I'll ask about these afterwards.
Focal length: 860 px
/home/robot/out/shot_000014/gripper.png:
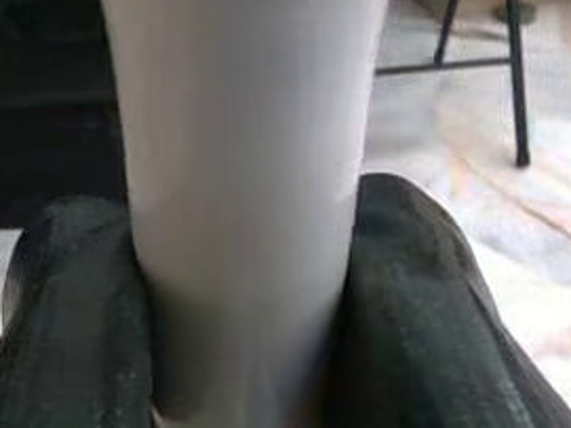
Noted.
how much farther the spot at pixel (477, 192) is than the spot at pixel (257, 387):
1313 mm.
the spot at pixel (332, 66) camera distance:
66 mm.
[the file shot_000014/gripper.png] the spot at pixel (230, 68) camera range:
63 mm.
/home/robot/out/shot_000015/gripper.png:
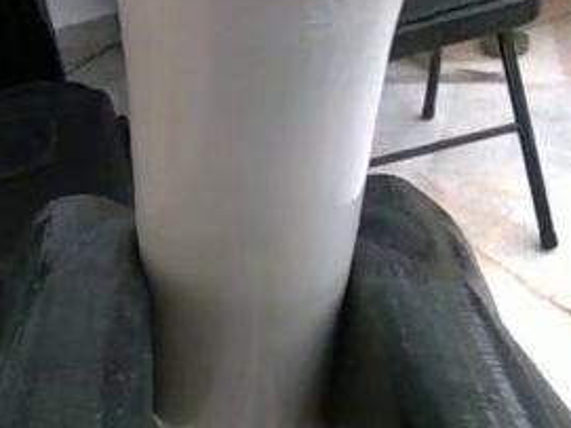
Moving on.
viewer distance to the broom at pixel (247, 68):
64 mm.
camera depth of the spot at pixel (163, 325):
83 mm.
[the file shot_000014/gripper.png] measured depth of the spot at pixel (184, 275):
75 mm.
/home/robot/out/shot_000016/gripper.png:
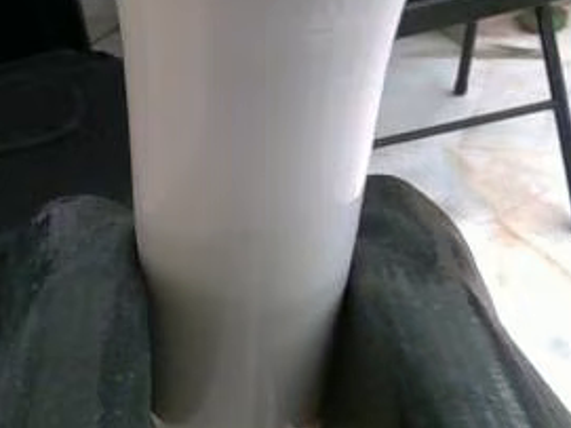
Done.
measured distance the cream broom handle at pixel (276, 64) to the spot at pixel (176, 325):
30 mm.
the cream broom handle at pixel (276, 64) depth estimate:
63 mm.
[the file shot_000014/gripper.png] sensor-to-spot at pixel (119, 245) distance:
80 mm.
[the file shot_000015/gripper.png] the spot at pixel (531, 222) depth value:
1275 mm.
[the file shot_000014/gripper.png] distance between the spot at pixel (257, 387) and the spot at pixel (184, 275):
15 mm.
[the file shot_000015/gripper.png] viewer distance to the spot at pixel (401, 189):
98 mm.
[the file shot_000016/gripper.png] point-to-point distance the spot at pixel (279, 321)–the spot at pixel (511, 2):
983 mm.
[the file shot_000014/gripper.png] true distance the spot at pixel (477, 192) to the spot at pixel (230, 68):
1366 mm.
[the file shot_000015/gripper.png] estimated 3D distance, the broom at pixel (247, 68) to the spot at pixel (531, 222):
1261 mm.
